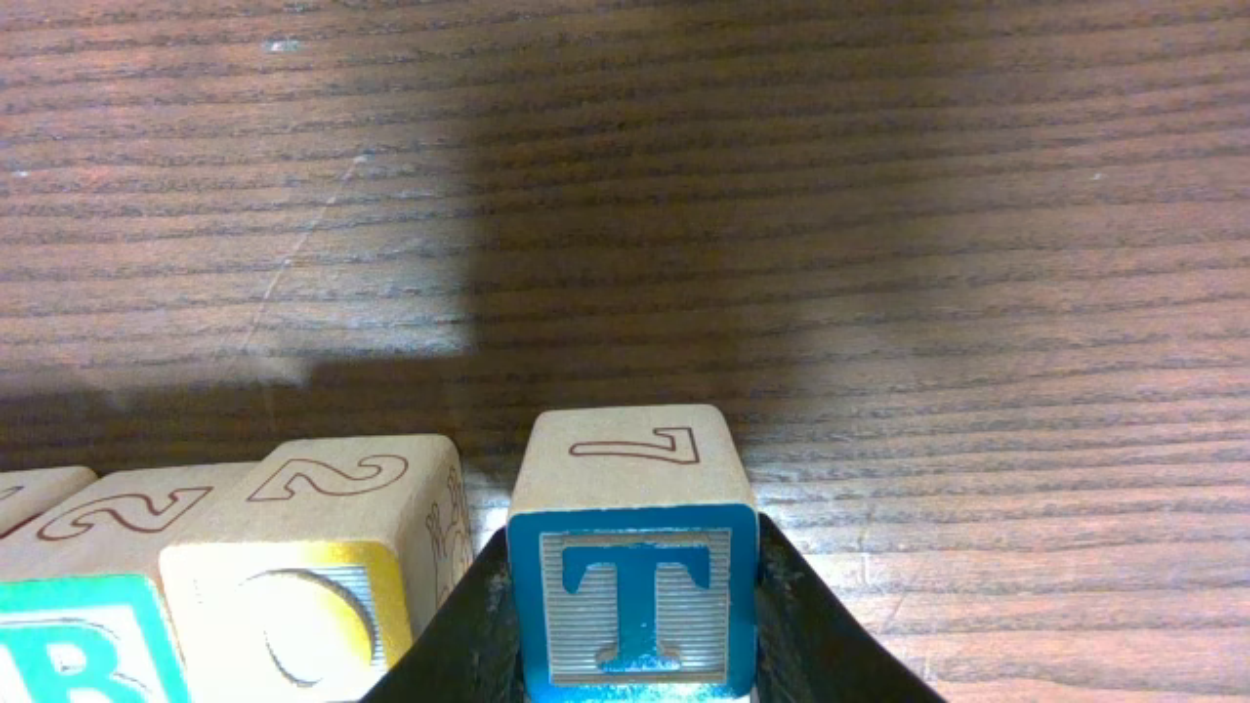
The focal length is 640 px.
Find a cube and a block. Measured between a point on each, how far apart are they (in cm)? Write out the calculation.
Cube: pixel (88, 647), depth ≈ 7.9 cm
Block: pixel (631, 516), depth ≈ 7.5 cm
Difference in the image plane ≈ 7.1 cm
Depth difference = 7.9 − 7.5 = 0.4 cm
Total distance = √(difference in the image plane² + depth difference²) = √(7.1² + 0.4²) = 7.1 cm
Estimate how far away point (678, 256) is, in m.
0.10
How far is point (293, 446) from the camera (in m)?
0.10
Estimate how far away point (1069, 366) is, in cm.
10.0
